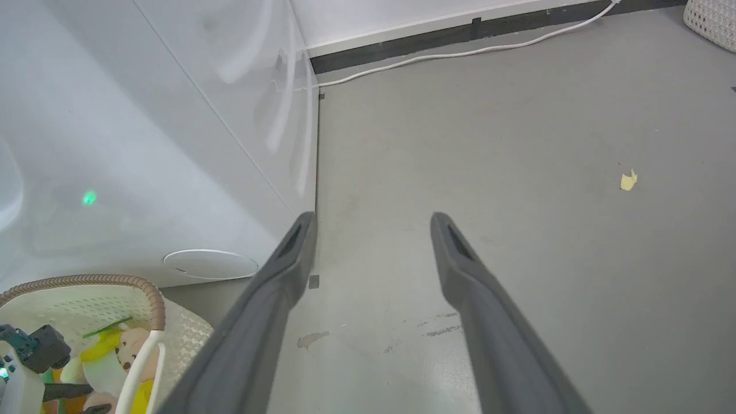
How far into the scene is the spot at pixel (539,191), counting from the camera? The camera is 44.2 cm from the spot at pixel (539,191).
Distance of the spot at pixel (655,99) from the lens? Estimated at 49.0 cm.
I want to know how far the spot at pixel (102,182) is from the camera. That's 21.2 cm.
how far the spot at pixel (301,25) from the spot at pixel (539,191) Somewhere around 59.5 cm.
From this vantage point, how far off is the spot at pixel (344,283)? Maybe 42.1 cm.
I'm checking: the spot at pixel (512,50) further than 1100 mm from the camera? Nope
